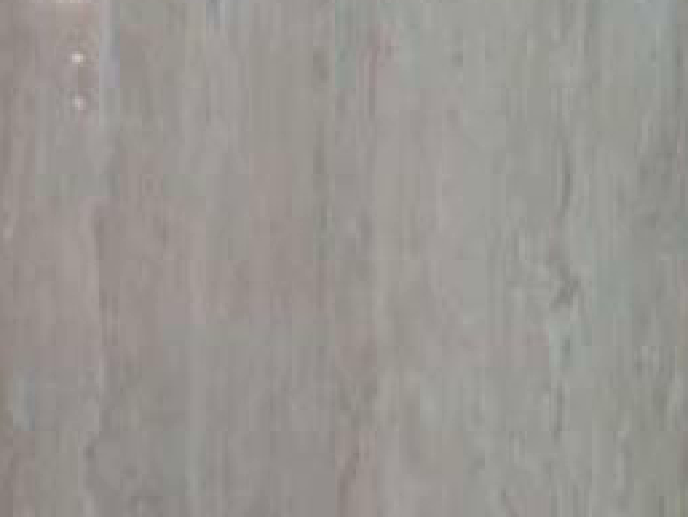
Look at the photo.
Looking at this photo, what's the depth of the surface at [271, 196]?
approximately 0.40 m
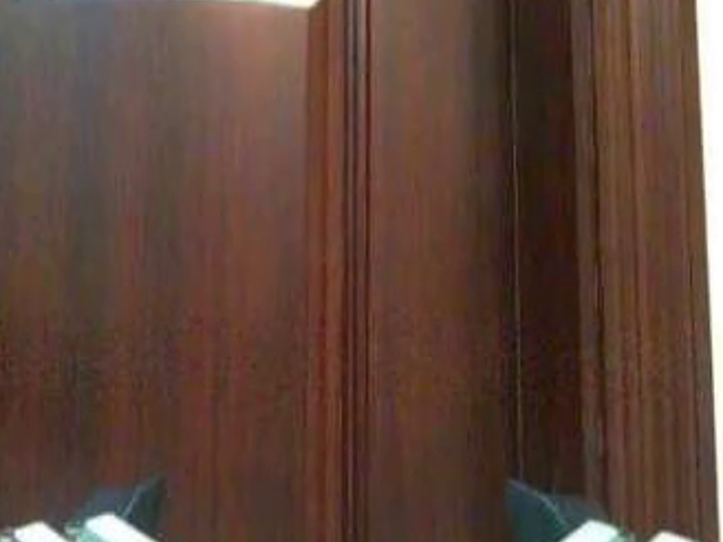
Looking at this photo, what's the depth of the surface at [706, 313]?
approximately 0.46 m
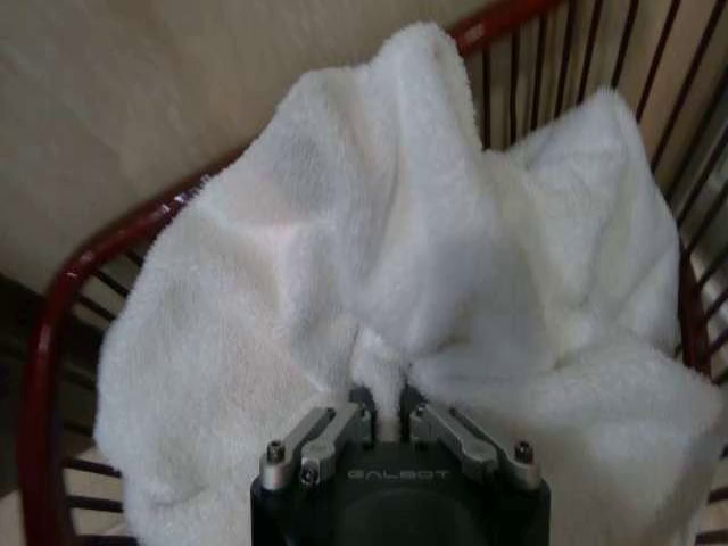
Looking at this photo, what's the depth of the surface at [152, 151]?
approximately 0.21 m
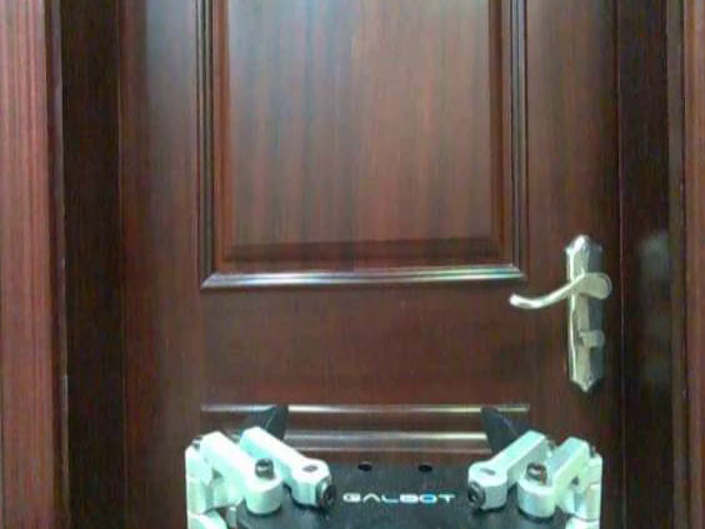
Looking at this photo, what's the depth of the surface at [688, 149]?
approximately 0.40 m
